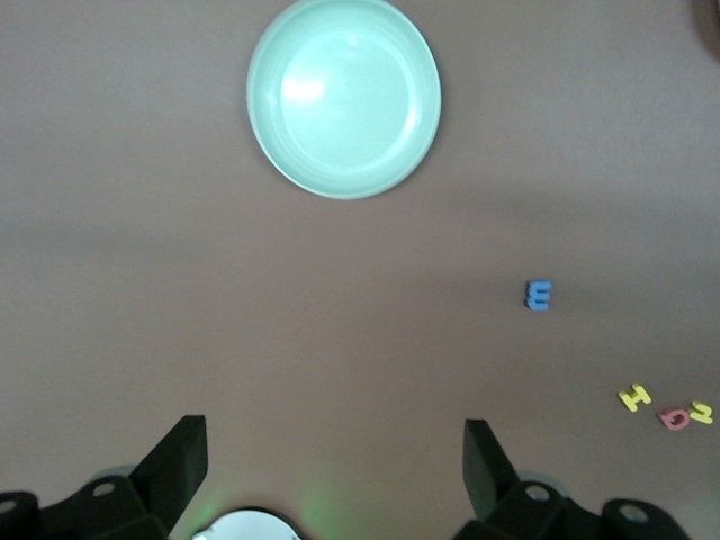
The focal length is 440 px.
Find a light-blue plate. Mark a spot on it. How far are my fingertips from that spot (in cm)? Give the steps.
Where the fingertips would meet: at (336, 439), depth ≈ 16.4 cm
Light-blue plate: at (343, 79), depth ≈ 46.4 cm
Ahead = object depth - fingertip depth = 46.4 - 16.4 = 30.0 cm
Right of the fingertips ≈ -1.1 cm
Down from the fingertips ≈ -27.1 cm
Total distance = sqrt(ahead^2 + right^2 + down^2) = sqrt(30.0^2 + (-1.1)^2 + (-27.1)^2) = 40.4 cm
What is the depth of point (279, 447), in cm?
62.1
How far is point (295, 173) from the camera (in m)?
0.482
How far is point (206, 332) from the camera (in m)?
0.566
